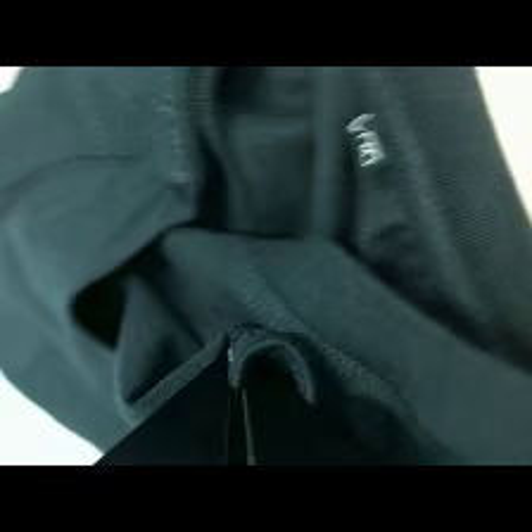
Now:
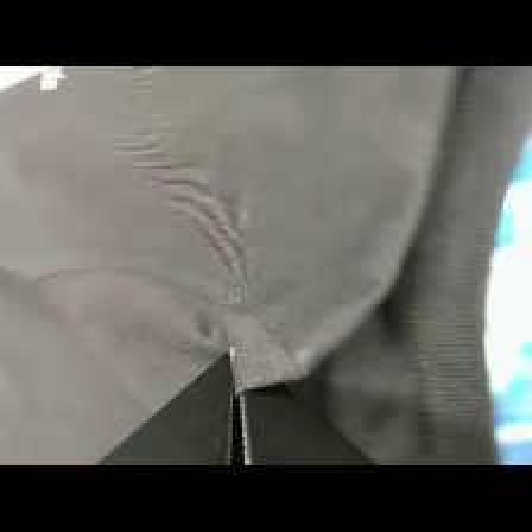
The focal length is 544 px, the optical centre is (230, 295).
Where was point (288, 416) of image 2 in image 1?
on the gripper
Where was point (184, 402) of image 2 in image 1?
on the gripper
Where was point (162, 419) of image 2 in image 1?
on the gripper
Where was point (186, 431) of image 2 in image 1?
on the gripper
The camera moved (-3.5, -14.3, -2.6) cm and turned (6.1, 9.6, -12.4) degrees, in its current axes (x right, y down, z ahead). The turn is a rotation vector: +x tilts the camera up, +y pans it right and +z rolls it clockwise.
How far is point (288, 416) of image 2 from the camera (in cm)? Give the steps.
Same point in image 1: it moves with the camera, so can't triangulate
Depth by eye ≈ 14.4 cm
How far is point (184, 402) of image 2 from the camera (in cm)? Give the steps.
Same point in image 1: it moves with the camera, so can't triangulate
Depth by eye ≈ 15.1 cm
